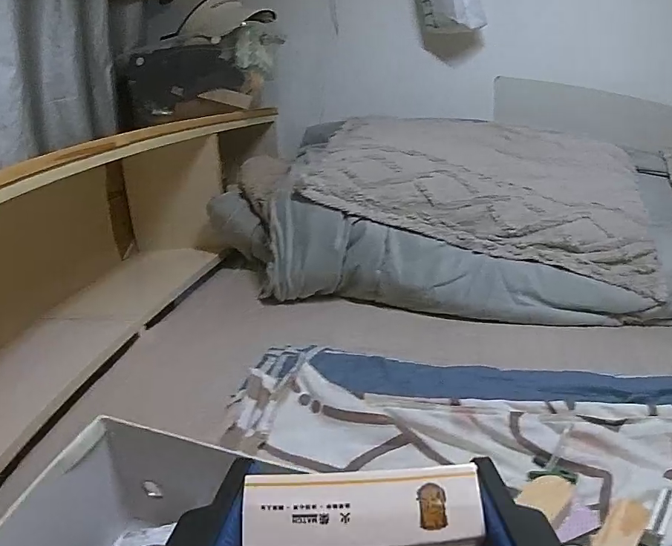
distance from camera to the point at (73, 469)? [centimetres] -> Depth: 25.7 centimetres.
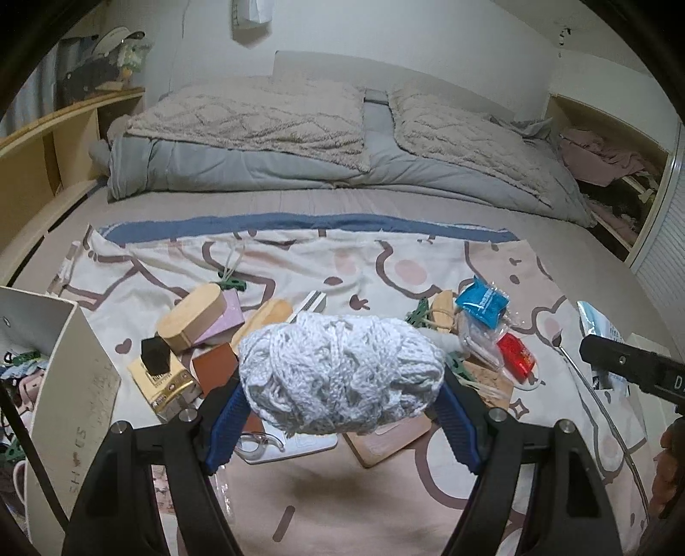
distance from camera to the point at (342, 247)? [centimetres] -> Depth: 38.2 centimetres.
